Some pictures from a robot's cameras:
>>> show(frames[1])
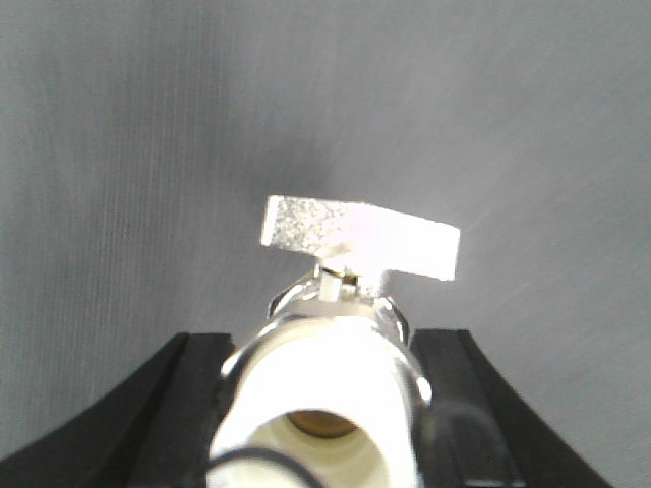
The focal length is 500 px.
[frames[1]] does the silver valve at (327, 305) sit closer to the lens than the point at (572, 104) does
Yes.

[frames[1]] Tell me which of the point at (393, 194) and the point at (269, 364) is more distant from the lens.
The point at (393, 194).

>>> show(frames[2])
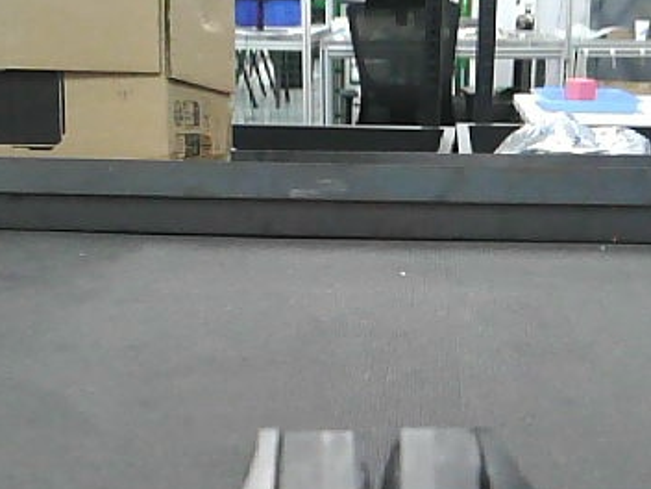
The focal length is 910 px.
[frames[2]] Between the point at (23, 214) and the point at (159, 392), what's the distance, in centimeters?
Around 45.2 centimetres.

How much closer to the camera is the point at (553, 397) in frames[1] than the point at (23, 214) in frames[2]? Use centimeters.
73.8 centimetres.

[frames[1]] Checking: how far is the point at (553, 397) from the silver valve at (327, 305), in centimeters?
Around 16.8 centimetres.

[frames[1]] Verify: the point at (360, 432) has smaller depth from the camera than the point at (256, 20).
Yes.

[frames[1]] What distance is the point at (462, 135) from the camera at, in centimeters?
Around 23.6 centimetres.

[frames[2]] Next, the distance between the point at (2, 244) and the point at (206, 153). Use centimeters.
Around 26.1 centimetres.

